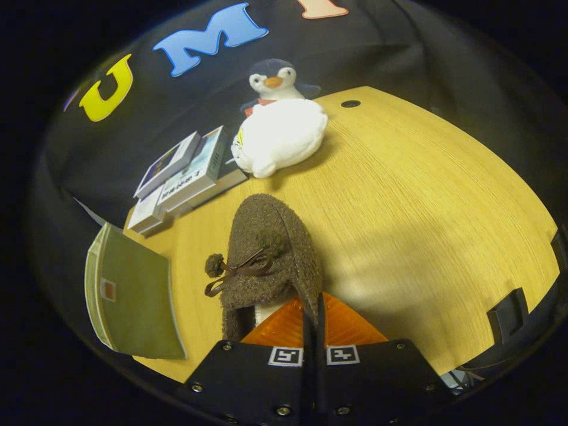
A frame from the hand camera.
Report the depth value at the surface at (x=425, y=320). The depth at the surface at (x=425, y=320) is 0.13 m.
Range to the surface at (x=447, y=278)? The camera sees the surface at (x=447, y=278) at a depth of 0.15 m.
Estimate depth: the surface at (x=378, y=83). The surface at (x=378, y=83) has a depth from the camera of 0.46 m.
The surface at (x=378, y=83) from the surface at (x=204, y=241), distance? The surface at (x=204, y=241) lies at a distance from the surface at (x=378, y=83) of about 0.75 m.
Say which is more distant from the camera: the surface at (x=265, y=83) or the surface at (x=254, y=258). Depth comparison of the surface at (x=265, y=83) and the surface at (x=254, y=258): the farther is the surface at (x=265, y=83).
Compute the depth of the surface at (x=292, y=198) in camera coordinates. The surface at (x=292, y=198) lies at roughly 0.31 m from the camera.
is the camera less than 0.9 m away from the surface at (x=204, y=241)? Yep
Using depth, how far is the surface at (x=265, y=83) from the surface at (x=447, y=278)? Measured point to point, the surface at (x=265, y=83) and the surface at (x=447, y=278) are 0.49 m apart.
